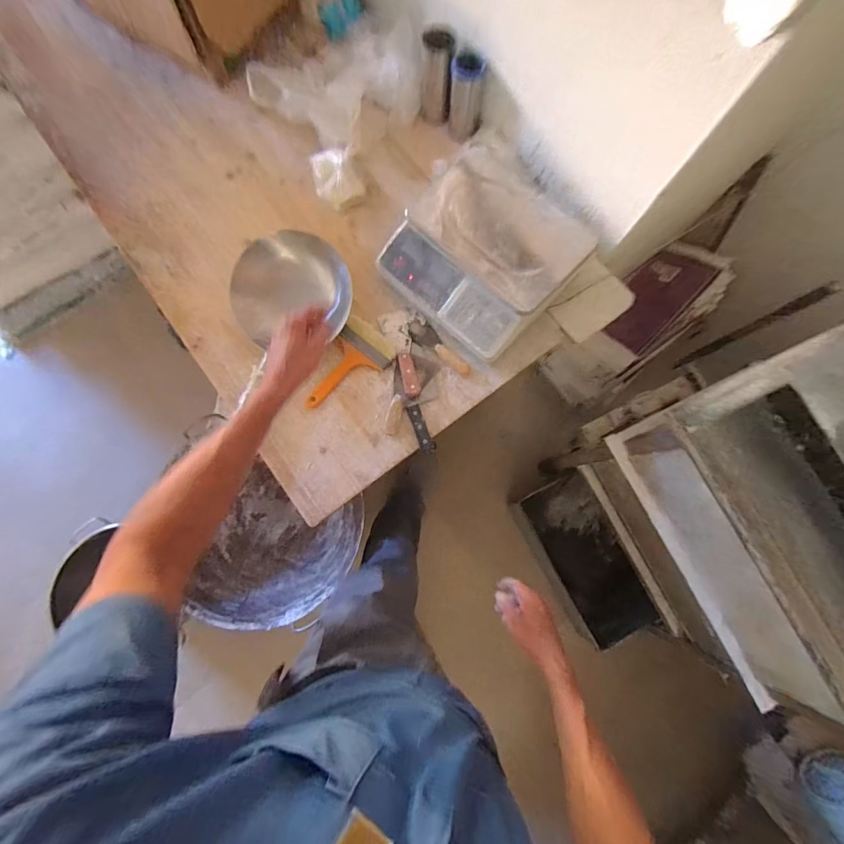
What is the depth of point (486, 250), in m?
0.755
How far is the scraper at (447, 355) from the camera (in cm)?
83.4
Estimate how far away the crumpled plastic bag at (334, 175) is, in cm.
89.1
